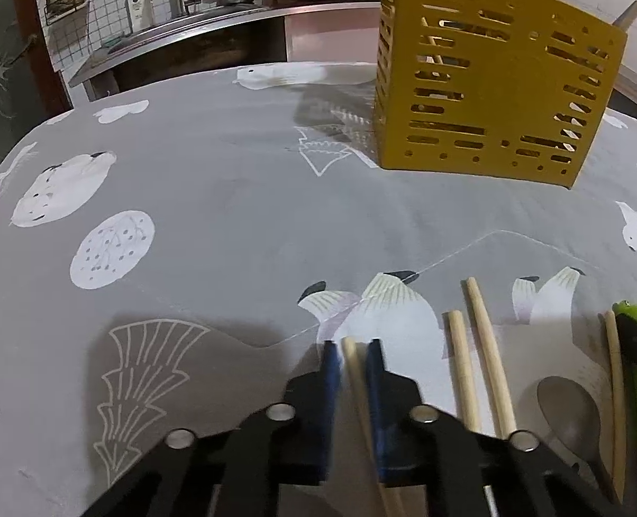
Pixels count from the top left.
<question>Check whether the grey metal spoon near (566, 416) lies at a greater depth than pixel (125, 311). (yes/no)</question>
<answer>no</answer>
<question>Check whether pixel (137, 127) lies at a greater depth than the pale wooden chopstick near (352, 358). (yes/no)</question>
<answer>yes</answer>
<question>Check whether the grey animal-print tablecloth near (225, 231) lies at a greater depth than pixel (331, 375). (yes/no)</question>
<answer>yes</answer>
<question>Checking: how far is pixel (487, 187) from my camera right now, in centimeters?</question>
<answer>approx. 18.3 centimeters</answer>
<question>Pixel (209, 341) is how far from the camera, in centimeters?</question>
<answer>approx. 12.9 centimeters</answer>
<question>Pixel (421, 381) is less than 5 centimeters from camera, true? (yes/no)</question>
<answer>no</answer>
